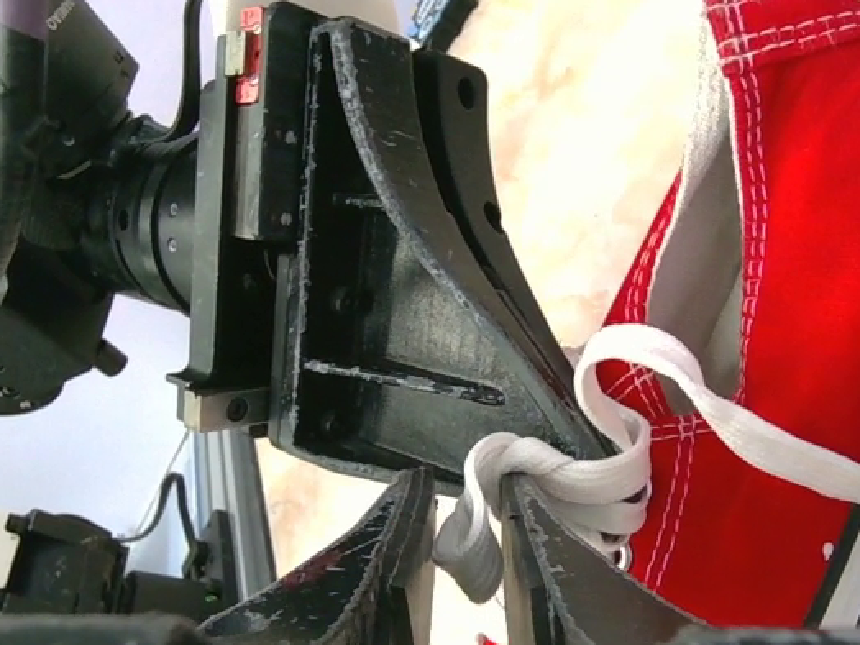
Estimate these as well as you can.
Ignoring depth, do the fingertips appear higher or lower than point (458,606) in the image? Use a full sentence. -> The fingertips are higher in the image.
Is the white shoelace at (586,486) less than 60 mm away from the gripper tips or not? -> Yes.
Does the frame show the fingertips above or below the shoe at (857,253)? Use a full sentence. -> In the frame, the fingertips are below the shoe at (857,253).
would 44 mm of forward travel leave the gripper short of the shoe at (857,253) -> No.
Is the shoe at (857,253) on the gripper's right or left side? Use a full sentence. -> To reach the shoe at (857,253), the hand has to go right.
